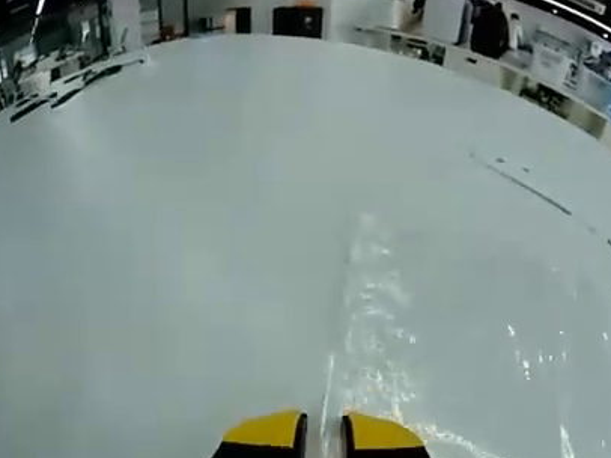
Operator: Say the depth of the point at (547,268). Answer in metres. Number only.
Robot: 0.193
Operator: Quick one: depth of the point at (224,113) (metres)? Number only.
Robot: 0.387
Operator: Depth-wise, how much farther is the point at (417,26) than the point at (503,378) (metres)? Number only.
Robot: 1.786
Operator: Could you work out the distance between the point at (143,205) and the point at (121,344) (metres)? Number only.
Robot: 0.125
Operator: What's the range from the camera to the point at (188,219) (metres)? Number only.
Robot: 0.220
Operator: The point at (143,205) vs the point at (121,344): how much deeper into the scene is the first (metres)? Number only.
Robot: 0.092
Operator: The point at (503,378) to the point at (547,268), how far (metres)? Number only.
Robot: 0.116
